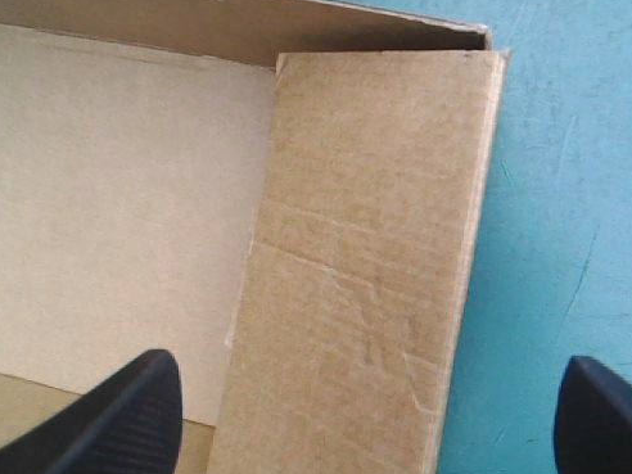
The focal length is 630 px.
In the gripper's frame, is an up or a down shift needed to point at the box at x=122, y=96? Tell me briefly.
Move the gripper up.
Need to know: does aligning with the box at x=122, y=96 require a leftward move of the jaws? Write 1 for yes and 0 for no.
1
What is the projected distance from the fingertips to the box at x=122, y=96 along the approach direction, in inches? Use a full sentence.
Depth-wise, along the approach, the box at x=122, y=96 lies in front of the fingers by 8.4 in.
